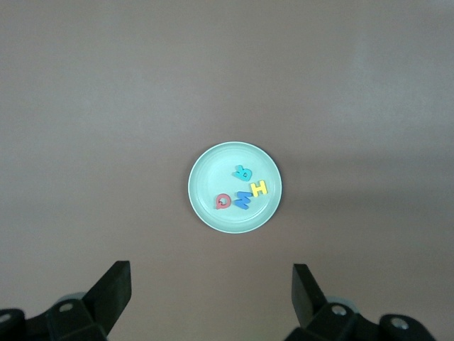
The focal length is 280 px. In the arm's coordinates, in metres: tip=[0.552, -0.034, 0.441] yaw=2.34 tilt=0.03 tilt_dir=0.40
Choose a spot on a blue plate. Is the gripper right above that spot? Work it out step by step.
Blue plate: pixel (235, 182)
Spot straight below the gripper: (227, 178)
Gap right in the picture ≈ 0.019 m
Gap up in the picture ≈ -0.010 m
Picture right, in the arm's axes = (cos(yaw), sin(yaw)) = (cos(2.34), sin(2.34)) = (-0.696, 0.718)
Picture up, in the arm's axes = (-sin(yaw), cos(yaw)) = (-0.718, -0.696)
Move = gap right * picture right + gap up * picture up = 0.019 * (-0.696, 0.718) + (-0.010) * (-0.718, -0.696) = (-0.006, 0.021) m
Target = tip + move = (0.552, -0.034) + (-0.006, 0.021) = (0.546, -0.013) m
Distance to move = sqrt((-0.006)^2 + 0.021^2) = 0.022 m
Lined up (within 0.02 m)? 0.022 >= 0.02, so no
